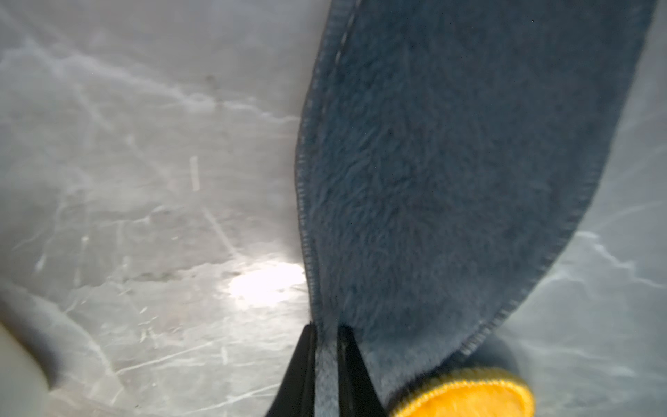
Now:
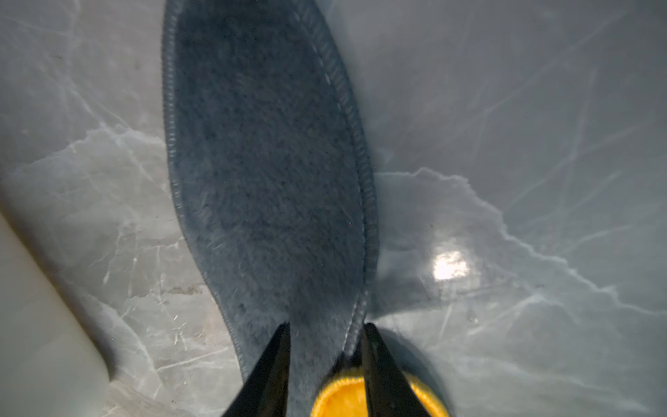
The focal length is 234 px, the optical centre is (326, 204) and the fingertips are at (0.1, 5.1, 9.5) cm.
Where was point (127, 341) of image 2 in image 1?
[74, 342]
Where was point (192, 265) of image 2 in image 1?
[169, 244]
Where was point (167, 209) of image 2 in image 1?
[135, 171]
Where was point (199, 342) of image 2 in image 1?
[174, 338]
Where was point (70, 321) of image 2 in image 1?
out of view
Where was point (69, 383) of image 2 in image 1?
out of view
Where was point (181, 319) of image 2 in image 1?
[150, 312]
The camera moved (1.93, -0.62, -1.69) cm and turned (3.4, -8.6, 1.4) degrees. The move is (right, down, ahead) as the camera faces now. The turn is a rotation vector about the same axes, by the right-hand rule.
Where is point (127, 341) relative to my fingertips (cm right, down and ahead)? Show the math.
In image 1: (74, 342)
Lens distortion: small
Corrected for the turn = (74, 342) rotated by (-3.4, 8.6, -1.4) degrees = (136, 347)
Disparity in x = 136 - 127 = 9 px, too small to triangulate
Depth by eye ~ 14.7 cm
Right of the camera ~ -12.5 cm
Down from the camera ~ 8.1 cm
Offset = (right, down, depth) - fingertips = (-12.5, 8.1, 14.7) - (0.1, 5.1, 9.5) = (-12.6, 3.0, 5.2) cm
Between the fingers? no
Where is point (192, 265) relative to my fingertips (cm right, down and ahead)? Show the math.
In image 1: (169, 244)
Lens distortion: small
Corrected for the turn = (169, 244) rotated by (-3.4, 8.6, -1.4) degrees = (215, 258)
Disparity in x = 215 - 192 = 23 px
Pixels from centre = 215 - 326 = -111 px
Depth = (focal length * move right - pixels from centre * move ahead) / disparity = (234 * 1.93 - (-111) * (-1.69)) / 23 = (451.62 - 187.59) / 23 = 264.03 / 23 = 11.5 cm
Right of the camera ~ -6.6 cm
Down from the camera ~ 2.8 cm
Offset = (right, down, depth) - fingertips = (-6.6, 2.8, 11.5) - (0.1, 5.1, 9.5) = (-6.7, -2.3, 2.0) cm
Between the fingers? no
